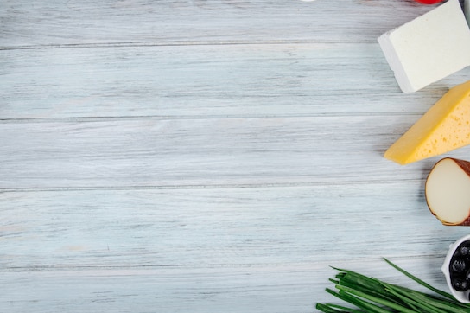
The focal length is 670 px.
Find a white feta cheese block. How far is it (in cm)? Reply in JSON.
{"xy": [429, 47], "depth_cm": 82.9}
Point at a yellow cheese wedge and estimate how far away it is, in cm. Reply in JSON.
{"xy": [454, 123], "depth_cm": 82.5}
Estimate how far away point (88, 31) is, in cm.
86.5
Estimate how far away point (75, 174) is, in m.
0.866
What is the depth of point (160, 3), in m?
0.867
